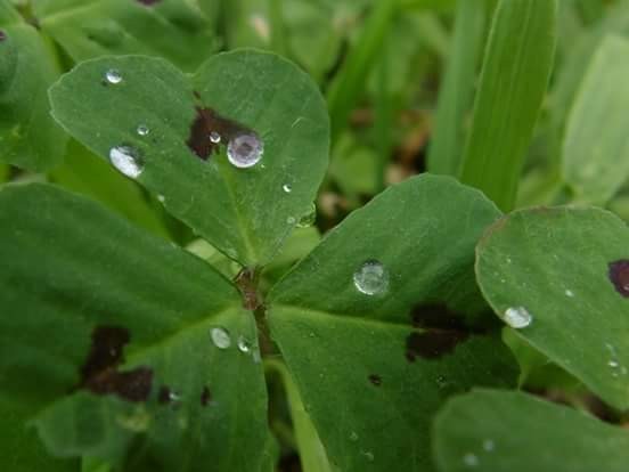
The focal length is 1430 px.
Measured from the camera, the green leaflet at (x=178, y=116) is 9.9 cm away.
